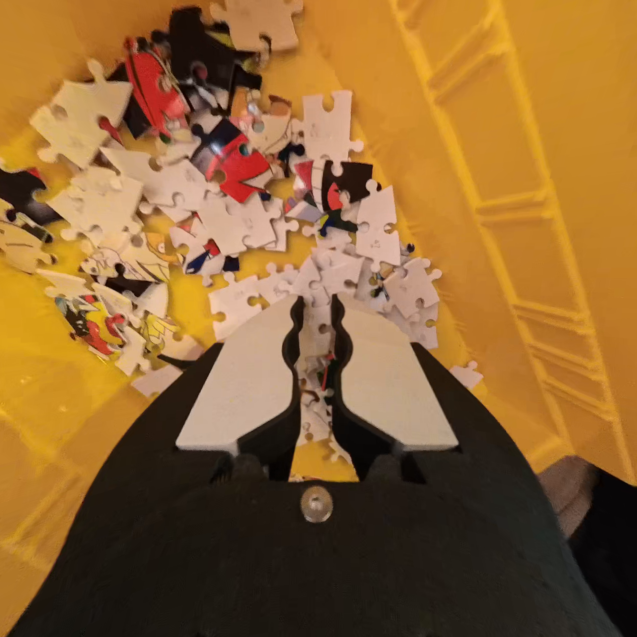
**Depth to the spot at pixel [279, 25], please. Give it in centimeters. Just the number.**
11.4

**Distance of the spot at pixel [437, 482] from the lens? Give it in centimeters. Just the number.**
5.5

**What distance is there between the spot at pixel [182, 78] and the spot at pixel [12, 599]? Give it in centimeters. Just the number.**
18.3

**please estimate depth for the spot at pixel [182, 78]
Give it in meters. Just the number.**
0.107

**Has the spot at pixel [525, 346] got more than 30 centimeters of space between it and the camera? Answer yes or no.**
No

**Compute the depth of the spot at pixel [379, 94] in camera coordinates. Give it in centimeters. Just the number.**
11.0

